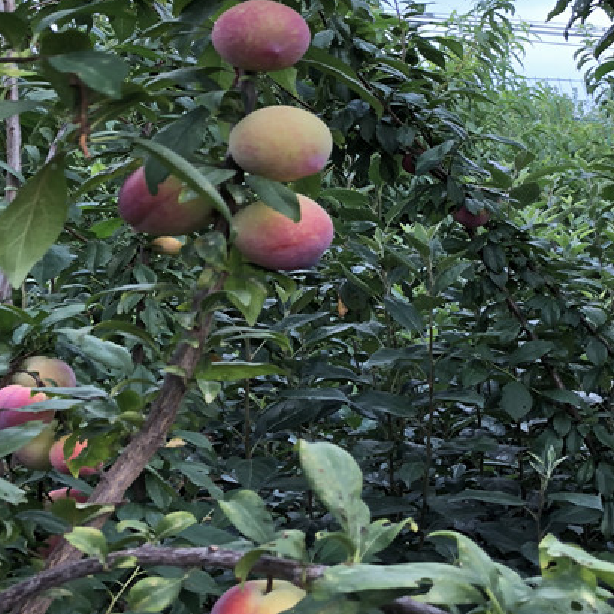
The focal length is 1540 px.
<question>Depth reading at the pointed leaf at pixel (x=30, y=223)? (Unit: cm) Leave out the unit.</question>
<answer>77.3</answer>
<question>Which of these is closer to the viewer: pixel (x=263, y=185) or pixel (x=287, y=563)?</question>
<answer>pixel (x=287, y=563)</answer>
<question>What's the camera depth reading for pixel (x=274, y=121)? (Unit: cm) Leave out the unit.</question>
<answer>84.2</answer>
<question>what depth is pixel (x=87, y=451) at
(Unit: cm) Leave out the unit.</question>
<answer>90.7</answer>
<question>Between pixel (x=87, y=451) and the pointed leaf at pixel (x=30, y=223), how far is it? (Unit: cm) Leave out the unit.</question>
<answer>19.5</answer>
